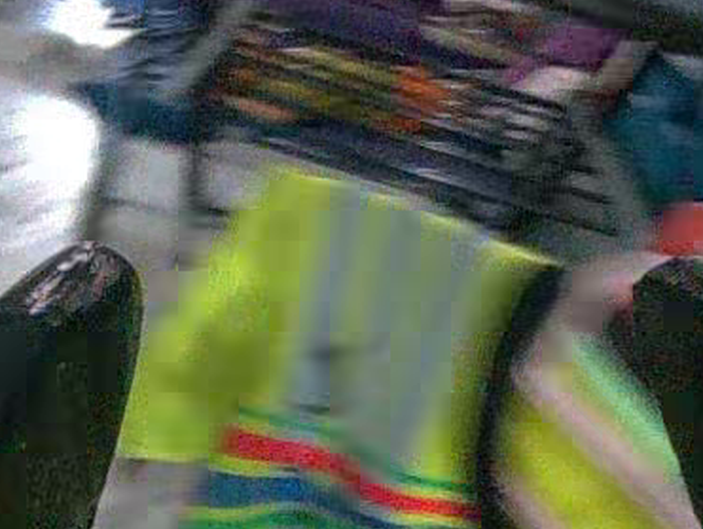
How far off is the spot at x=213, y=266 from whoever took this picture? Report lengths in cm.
36.5 centimetres
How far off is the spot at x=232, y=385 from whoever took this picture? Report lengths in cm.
37.4 centimetres
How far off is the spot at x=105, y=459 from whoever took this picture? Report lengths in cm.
9.1 centimetres
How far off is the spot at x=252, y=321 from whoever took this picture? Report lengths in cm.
35.8 centimetres
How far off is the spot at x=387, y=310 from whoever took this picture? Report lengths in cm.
28.8 centimetres
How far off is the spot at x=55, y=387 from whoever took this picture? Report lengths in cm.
7.4 centimetres
